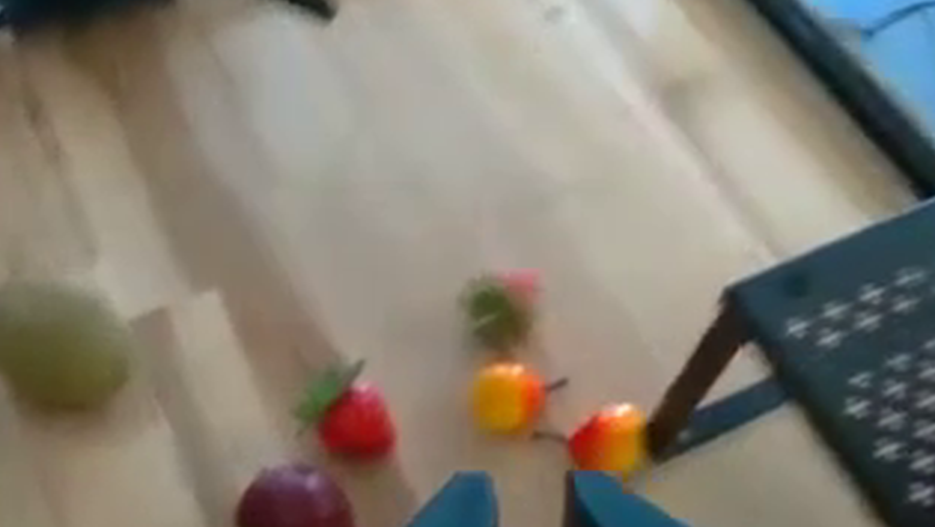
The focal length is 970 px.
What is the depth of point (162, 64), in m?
0.550
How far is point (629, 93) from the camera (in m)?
0.553
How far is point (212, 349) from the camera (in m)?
0.458
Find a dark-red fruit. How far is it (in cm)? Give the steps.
Position in the image: (296, 507)
Edge pixels: (239, 524), (352, 524)
Size in pixels = 352 - 239 = 113 px
True size ≈ 4.4 cm
Depth = focal length * true size / size in pixels = 970 * 4.4 / 113 = 37.8 cm
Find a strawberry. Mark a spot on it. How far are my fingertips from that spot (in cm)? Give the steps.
Where the fingertips would meet: at (545, 504), depth ≈ 10.9 cm
Strawberry: at (343, 409), depth ≈ 41.9 cm
Ahead = object depth - fingertip depth = 41.9 - 10.9 = 31.0 cm
Right of the fingertips ≈ -5.7 cm
Down from the fingertips ≈ 1.1 cm
Distance = sqrt(ahead^2 + right^2 + down^2) = sqrt(31.0^2 + (-5.7)^2 + 1.1^2) = 31.5 cm
